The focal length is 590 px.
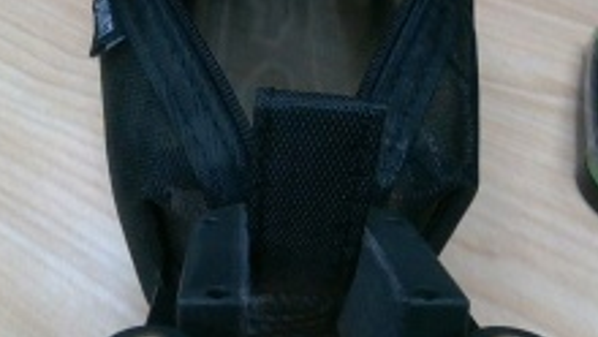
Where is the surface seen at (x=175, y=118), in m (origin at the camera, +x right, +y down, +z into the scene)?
(-0.021, -0.008, 0.099)

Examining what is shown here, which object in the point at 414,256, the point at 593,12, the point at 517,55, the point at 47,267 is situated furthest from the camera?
the point at 593,12

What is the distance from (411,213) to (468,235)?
79 millimetres

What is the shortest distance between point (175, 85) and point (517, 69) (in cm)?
18.2

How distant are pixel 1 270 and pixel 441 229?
117 mm

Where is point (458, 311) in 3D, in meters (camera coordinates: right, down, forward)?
(0.020, 0.018, 0.074)

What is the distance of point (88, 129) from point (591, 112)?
171 mm

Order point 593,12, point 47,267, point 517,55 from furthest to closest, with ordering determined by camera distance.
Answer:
point 593,12 > point 517,55 > point 47,267

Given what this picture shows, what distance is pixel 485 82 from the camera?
237mm

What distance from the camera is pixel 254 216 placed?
94mm

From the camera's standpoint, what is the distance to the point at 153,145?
10.1 cm

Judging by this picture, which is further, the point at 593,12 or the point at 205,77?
the point at 593,12

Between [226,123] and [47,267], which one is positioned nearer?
[226,123]

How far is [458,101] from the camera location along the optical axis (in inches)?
4.40

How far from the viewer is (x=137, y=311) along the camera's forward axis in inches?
5.92

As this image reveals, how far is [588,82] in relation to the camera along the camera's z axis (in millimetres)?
227

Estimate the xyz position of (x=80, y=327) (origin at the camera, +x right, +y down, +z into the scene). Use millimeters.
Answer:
(-57, 41, 145)

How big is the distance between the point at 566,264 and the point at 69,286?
0.142m

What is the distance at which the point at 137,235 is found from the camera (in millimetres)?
109

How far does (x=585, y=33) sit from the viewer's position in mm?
270

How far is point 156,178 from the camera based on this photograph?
0.330ft

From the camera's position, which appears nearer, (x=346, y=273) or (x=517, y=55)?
(x=346, y=273)
